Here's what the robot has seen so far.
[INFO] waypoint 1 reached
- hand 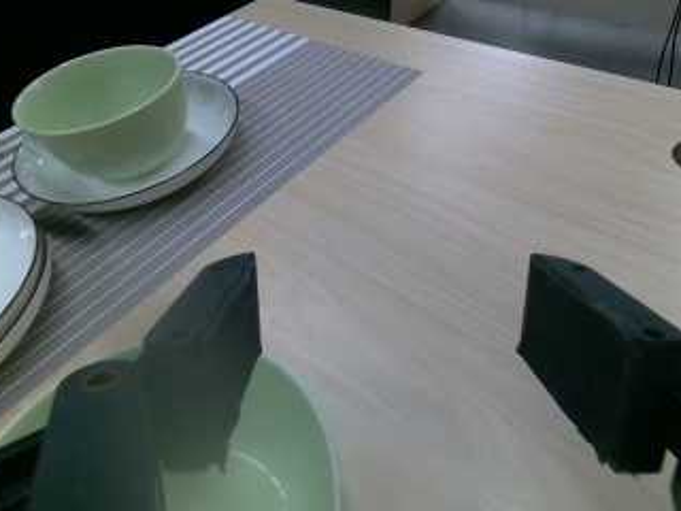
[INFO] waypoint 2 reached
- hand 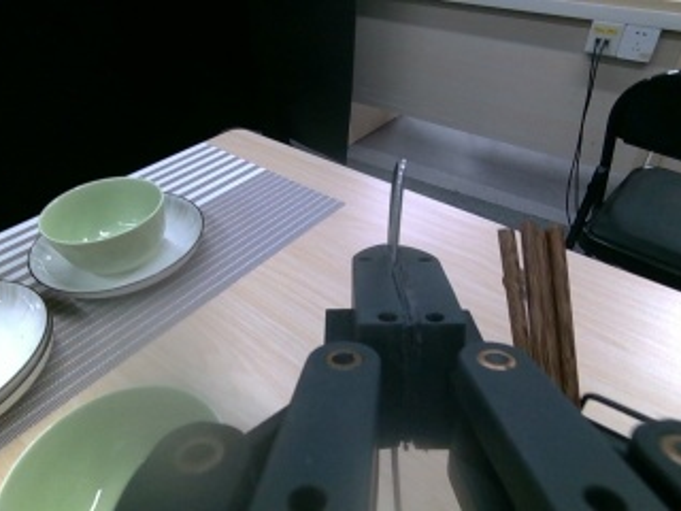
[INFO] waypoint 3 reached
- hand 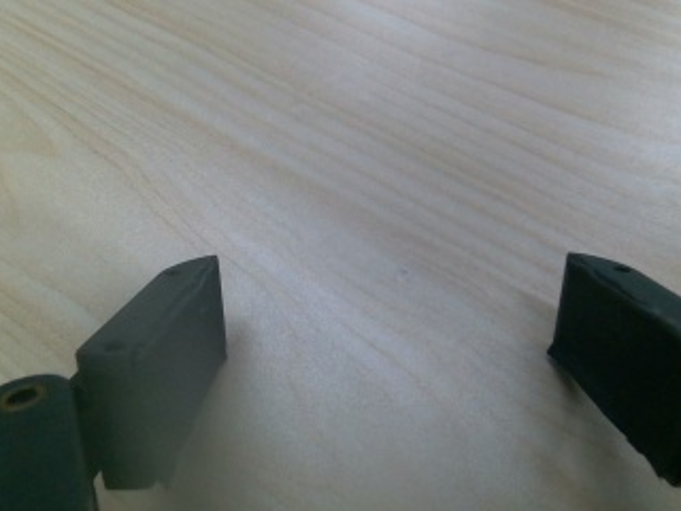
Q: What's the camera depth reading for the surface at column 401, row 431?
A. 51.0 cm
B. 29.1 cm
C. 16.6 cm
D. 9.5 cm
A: D
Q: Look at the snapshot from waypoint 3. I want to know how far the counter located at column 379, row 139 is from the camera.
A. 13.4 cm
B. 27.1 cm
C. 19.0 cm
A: A
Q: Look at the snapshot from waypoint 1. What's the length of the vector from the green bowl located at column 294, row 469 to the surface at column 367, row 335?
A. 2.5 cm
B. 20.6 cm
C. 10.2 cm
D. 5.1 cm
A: C
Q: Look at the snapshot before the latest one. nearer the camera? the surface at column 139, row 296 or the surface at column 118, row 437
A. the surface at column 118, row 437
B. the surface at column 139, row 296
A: A
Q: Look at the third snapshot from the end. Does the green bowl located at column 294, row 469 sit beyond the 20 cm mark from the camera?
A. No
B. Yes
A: A
